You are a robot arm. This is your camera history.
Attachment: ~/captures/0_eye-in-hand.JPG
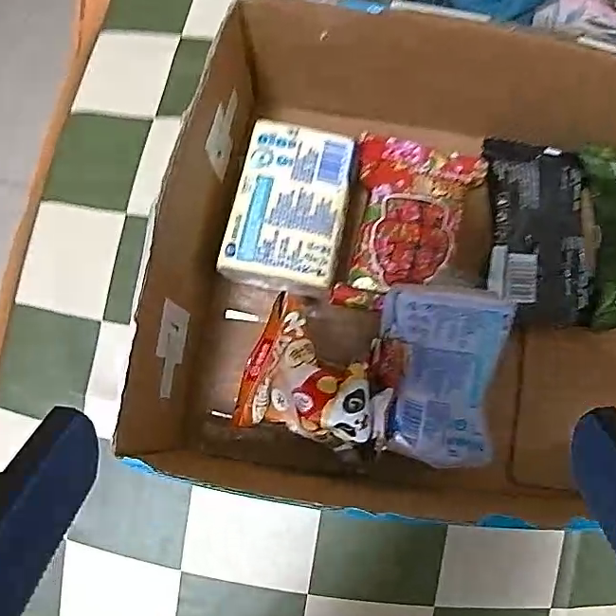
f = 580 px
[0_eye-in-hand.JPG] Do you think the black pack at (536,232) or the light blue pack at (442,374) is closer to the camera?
The light blue pack
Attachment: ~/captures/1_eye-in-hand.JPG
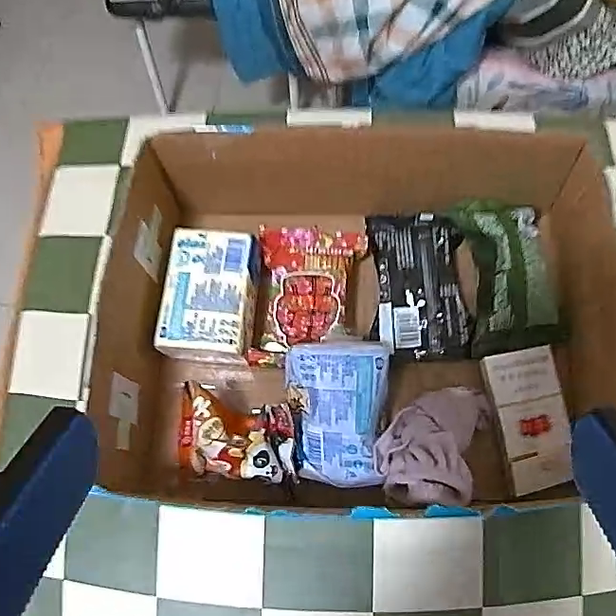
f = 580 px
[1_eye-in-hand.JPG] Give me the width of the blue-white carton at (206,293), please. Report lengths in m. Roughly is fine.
0.07 m
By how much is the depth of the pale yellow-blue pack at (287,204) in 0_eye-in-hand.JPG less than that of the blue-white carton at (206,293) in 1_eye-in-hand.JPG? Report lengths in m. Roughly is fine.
0.08 m
